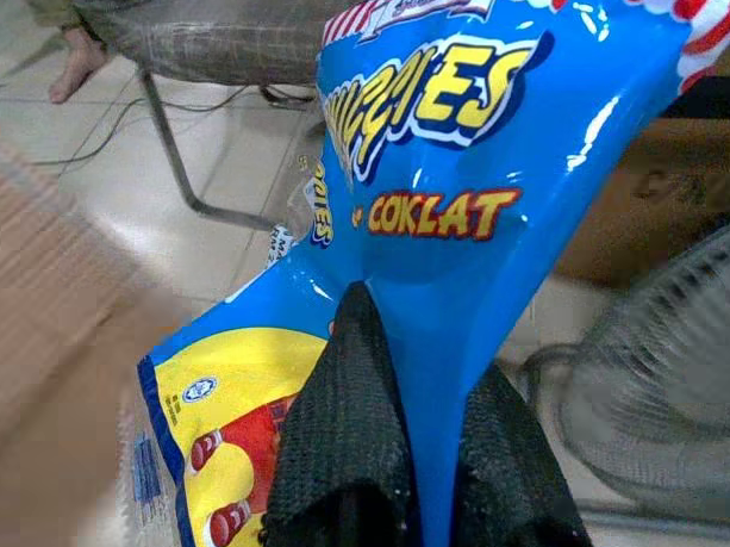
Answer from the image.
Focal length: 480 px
Of the spot at pixel 416,161 and the spot at pixel 188,521, the lower depth value goes to the spot at pixel 416,161.
The Euclidean distance from the blue snack bag seen at 459,222 to the spot at pixel 697,201 measures 70.2 cm.
The camera's distance to the spot at pixel 697,201 comes out to 61.6 cm.
Seen from the camera, the spot at pixel 572,305 lies further off than the spot at pixel 255,352 by about 71.3 cm.
The depth at the blue snack bag seen at 459,222 is 6.4 cm.
From the lens, the spot at pixel 450,128 is about 6.8 cm away.
The photo places the spot at pixel 247,30 at a depth of 62.4 cm.
